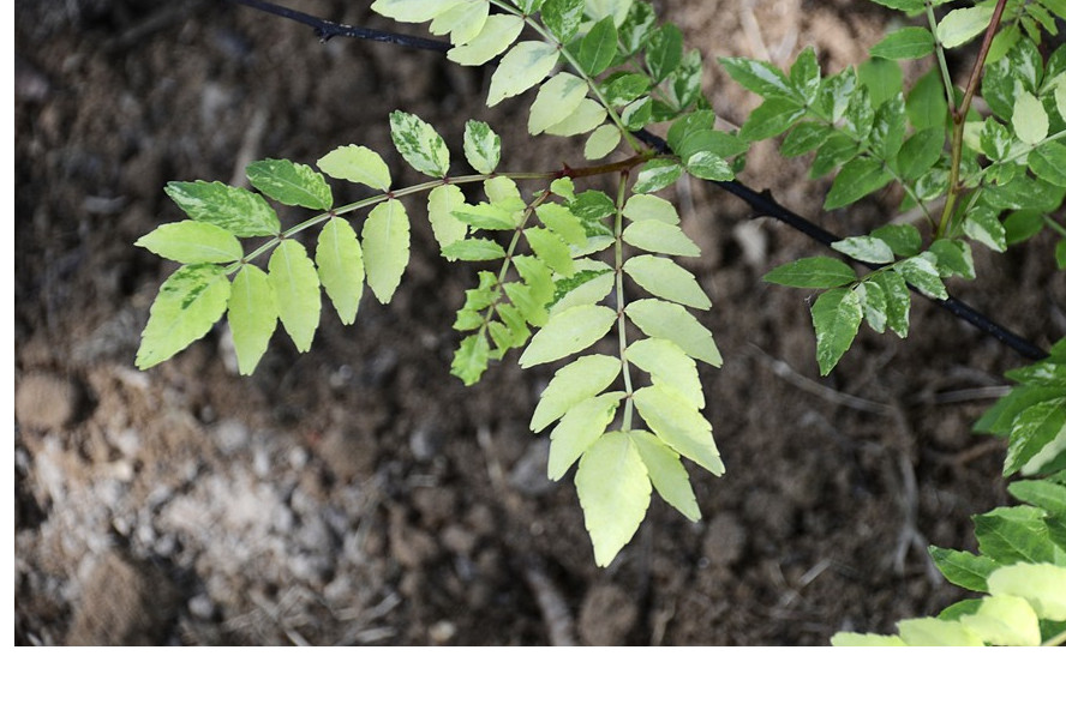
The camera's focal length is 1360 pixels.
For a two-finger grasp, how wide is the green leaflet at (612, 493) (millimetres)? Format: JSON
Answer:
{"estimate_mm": 23}
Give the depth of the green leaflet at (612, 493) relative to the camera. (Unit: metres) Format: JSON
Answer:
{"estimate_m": 0.416}
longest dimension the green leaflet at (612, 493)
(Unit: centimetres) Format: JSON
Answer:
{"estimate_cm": 4.1}
